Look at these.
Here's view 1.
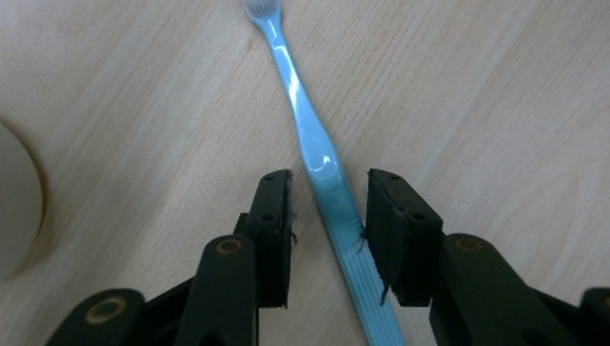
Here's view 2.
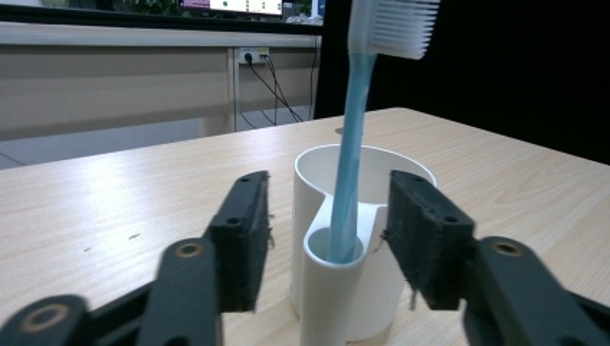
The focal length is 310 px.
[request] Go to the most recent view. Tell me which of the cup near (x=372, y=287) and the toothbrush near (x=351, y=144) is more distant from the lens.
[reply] the cup
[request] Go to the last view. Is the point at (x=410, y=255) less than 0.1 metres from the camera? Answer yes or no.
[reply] yes
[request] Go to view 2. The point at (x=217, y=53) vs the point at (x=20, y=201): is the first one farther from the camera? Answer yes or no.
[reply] yes
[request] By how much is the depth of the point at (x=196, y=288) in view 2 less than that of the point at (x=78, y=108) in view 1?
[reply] 0.053 metres
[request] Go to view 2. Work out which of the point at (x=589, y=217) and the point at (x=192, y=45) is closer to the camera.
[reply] the point at (x=589, y=217)
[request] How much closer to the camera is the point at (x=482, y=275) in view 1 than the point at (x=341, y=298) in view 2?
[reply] 0.050 metres
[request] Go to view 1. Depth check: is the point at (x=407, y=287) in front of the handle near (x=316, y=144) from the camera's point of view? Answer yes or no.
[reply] yes
